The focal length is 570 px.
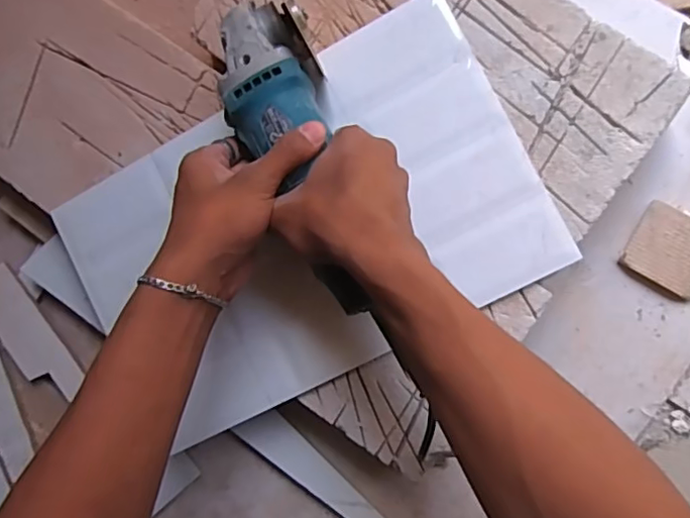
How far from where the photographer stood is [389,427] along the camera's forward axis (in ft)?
1.585

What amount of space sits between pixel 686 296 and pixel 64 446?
0.497m

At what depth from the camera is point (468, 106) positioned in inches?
17.88

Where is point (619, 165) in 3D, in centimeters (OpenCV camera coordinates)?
(21.7, -7.4, 44.4)

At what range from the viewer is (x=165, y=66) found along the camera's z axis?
20.22 inches

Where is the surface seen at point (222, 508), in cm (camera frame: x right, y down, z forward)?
(-12.6, 25.6, 59.4)

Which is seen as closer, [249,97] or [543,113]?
[249,97]

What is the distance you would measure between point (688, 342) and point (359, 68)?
0.376m

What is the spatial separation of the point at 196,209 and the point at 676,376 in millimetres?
437

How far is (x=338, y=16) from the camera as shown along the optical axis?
48.6cm

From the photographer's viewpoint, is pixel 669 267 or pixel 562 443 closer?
pixel 562 443

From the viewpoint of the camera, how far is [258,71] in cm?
41.2

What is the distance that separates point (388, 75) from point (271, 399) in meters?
0.289

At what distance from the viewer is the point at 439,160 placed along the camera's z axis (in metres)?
0.462

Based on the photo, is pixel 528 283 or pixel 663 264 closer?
pixel 528 283

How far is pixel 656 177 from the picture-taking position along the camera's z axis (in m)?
0.504

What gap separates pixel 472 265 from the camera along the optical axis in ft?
1.509

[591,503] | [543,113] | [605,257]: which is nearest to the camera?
[591,503]

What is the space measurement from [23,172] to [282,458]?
1.219 feet

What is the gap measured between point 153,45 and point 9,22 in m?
0.149

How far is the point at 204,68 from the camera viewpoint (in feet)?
1.690

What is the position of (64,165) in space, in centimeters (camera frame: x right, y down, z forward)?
(-26.1, -8.7, 53.7)

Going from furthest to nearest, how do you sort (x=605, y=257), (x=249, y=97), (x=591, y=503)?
(x=605, y=257)
(x=249, y=97)
(x=591, y=503)
